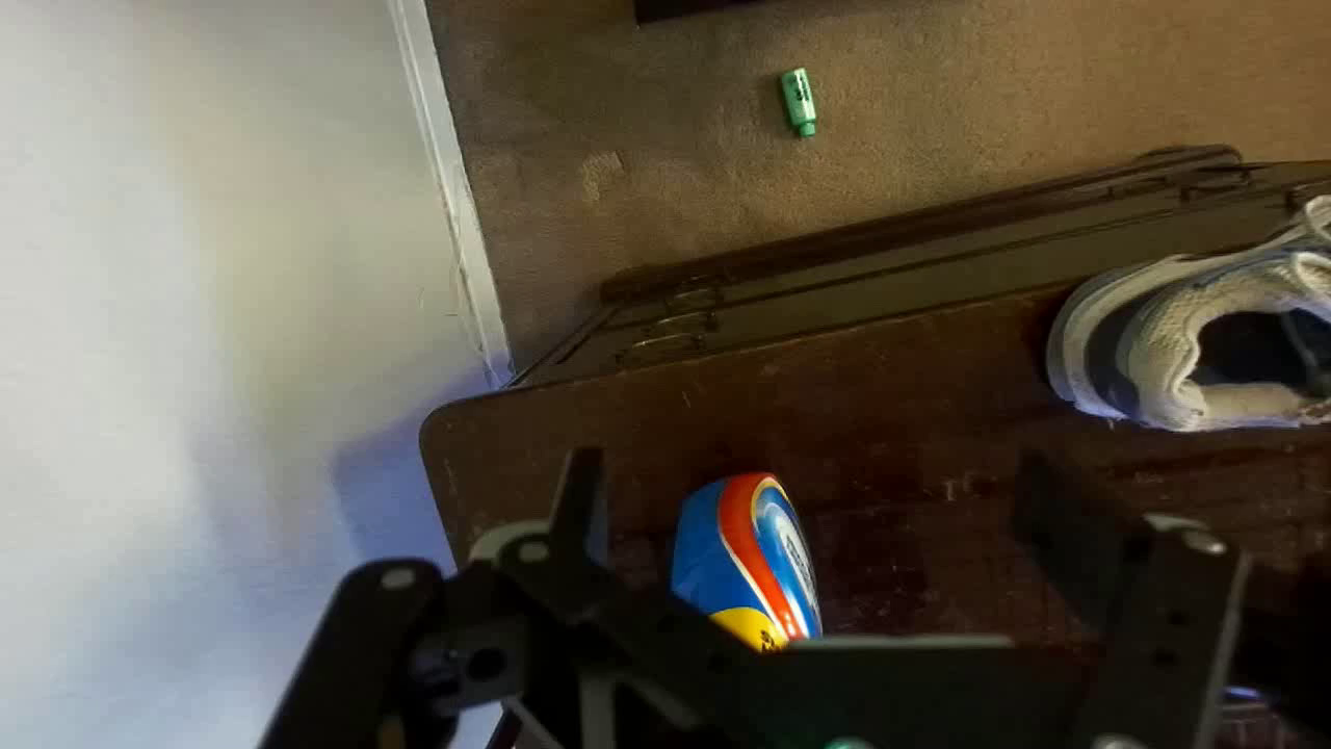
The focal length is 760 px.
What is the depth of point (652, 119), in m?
1.20
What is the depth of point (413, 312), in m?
1.05
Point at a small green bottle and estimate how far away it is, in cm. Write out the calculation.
Location: (797, 89)
Edges: (792, 70), (808, 136)
Apparent size = sqrt((808 - 792)**2 + (136 - 70)**2) = 68 px
Real size ~ 9.9 cm
Distance from the camera = focal length * real size / apparent size = 760 * 9.9 / 68 = 110.6 cm
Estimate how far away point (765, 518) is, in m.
0.44
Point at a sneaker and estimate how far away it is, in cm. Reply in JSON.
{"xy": [1190, 339], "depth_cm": 37.6}
